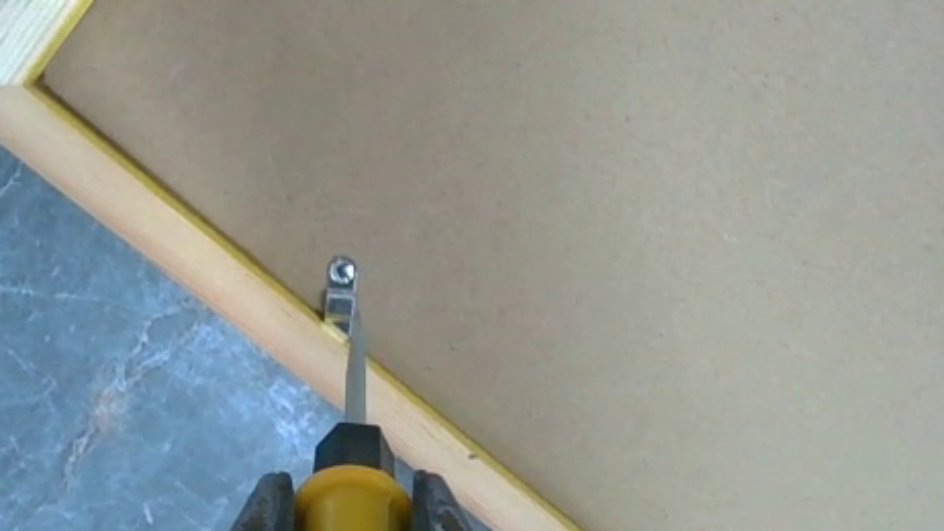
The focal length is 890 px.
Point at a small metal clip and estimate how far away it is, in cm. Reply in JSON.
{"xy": [344, 276], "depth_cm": 24.1}
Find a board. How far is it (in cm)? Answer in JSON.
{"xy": [746, 160], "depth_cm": 23.6}
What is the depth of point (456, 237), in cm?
23.9
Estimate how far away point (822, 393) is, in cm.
26.2
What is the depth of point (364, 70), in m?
0.222
